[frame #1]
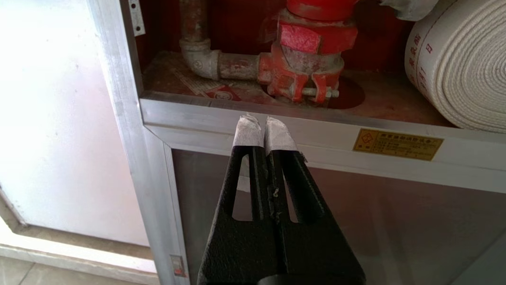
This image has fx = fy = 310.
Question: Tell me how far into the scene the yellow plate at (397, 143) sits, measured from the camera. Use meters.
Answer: The image puts the yellow plate at (397, 143) at a depth of 0.364 meters.

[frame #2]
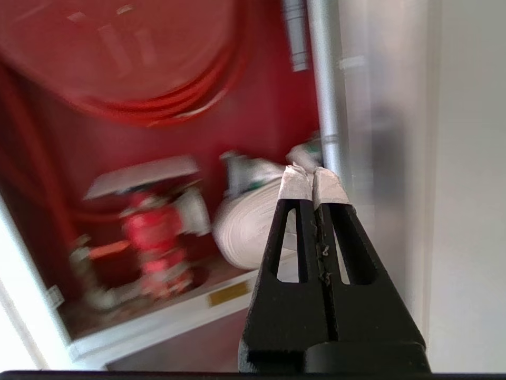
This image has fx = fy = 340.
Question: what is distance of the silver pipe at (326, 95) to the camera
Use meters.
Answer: From the viewpoint of this photo, the silver pipe at (326, 95) is 0.655 meters away.

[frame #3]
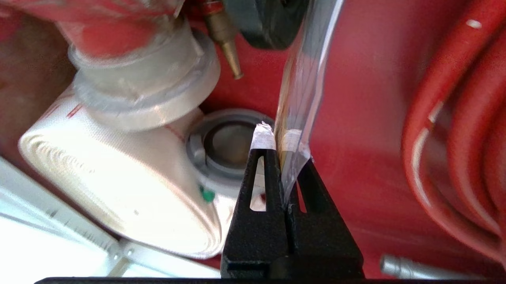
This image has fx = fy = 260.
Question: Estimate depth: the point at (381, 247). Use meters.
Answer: From the viewpoint of this photo, the point at (381, 247) is 0.420 meters away.

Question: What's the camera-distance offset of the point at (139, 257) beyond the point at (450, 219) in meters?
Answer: Along the optical axis, the point at (139, 257) is offset behind the point at (450, 219) by 0.169 meters.

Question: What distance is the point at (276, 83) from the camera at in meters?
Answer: Measured from the camera, the point at (276, 83) is 0.261 meters away.

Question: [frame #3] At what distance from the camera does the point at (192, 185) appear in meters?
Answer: The distance from the camera to the point at (192, 185) comes out to 0.262 meters.

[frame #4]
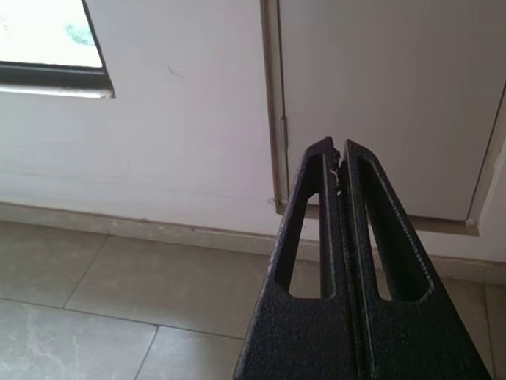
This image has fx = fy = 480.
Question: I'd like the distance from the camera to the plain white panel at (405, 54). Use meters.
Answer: The distance from the camera to the plain white panel at (405, 54) comes out to 0.995 meters.

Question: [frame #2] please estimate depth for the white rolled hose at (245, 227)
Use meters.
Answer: The white rolled hose at (245, 227) lies at roughly 0.755 meters from the camera.

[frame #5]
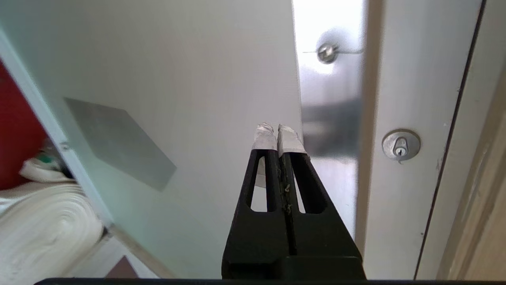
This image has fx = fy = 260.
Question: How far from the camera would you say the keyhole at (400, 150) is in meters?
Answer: The distance between the lens and the keyhole at (400, 150) is 0.346 meters.

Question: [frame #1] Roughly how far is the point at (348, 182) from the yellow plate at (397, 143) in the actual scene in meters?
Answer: The point at (348, 182) and the yellow plate at (397, 143) sit about 0.082 meters from each other.

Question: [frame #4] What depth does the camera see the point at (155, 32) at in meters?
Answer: The depth of the point at (155, 32) is 1.088 meters.

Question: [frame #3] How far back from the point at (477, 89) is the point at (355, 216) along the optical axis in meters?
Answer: The range offset of the point at (355, 216) beyond the point at (477, 89) is 0.259 meters.

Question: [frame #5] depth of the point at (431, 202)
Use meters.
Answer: The range from the camera to the point at (431, 202) is 0.369 meters.

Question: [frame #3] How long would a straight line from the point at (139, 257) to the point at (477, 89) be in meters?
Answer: The Euclidean distance from the point at (139, 257) to the point at (477, 89) measures 0.443 meters.

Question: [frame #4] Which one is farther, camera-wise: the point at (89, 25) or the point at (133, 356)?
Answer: Between the point at (89, 25) and the point at (133, 356), the one lying at greater depth is the point at (133, 356).

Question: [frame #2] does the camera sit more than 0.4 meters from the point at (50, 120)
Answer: Yes.

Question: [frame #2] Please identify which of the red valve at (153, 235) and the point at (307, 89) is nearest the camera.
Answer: Measured from the camera, the closer of the red valve at (153, 235) and the point at (307, 89) is the red valve at (153, 235).

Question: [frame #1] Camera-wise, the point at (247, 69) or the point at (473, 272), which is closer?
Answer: The nearer to the camera, of the point at (247, 69) and the point at (473, 272), is the point at (247, 69).

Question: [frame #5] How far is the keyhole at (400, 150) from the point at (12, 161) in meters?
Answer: The vector from the keyhole at (400, 150) to the point at (12, 161) has a length of 0.773 meters.

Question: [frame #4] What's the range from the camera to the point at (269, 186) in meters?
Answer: Along the camera's viewing axis, the point at (269, 186) is 1.333 meters out.

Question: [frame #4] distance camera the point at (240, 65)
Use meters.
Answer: The distance from the camera to the point at (240, 65) is 1.090 meters.

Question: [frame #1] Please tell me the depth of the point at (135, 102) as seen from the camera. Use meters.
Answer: The point at (135, 102) has a depth from the camera of 0.371 meters.

